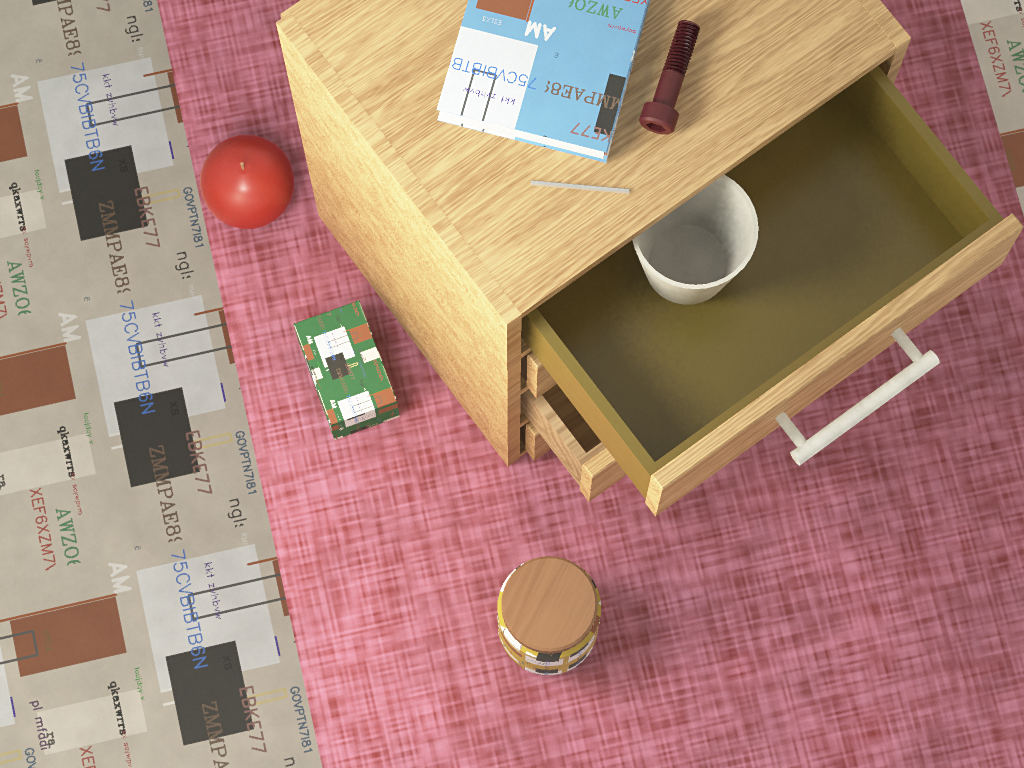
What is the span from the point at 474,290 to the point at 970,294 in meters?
0.582

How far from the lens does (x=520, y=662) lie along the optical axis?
215.9 cm

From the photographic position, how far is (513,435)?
213.6 centimetres

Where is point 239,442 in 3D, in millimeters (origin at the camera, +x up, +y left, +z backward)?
(-63, 296, -2986)

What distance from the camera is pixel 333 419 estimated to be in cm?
218.1

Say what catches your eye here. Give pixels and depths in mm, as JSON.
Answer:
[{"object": "jar", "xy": [548, 615], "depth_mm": 2087}]

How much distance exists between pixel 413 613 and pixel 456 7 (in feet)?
1.799

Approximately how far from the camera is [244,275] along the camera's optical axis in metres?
2.268

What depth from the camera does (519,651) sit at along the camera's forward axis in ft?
6.919

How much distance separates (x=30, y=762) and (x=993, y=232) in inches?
56.34

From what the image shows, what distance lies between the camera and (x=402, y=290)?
2.130 m

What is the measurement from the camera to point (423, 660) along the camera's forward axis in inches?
86.14

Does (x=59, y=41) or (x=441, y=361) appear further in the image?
(x=59, y=41)

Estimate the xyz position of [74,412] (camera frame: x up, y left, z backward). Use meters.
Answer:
(-0.031, 0.476, -2.994)

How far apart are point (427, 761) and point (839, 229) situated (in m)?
0.553

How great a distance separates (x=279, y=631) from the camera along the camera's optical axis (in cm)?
293.4

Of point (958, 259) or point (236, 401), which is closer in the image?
point (958, 259)

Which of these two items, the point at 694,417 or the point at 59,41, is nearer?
the point at 694,417
